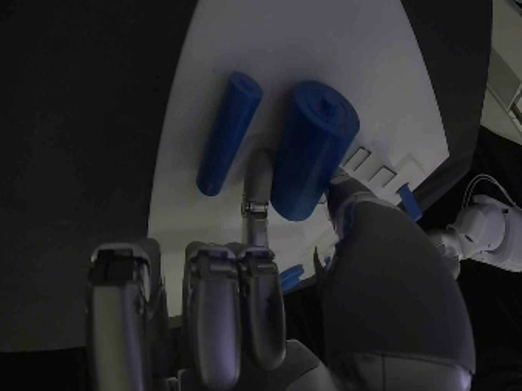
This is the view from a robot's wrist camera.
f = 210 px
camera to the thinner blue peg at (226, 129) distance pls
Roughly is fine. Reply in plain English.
It's about 8 centimeters away.

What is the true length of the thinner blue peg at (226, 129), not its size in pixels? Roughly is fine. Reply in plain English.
I make the thinner blue peg at (226, 129) about 5 centimeters.

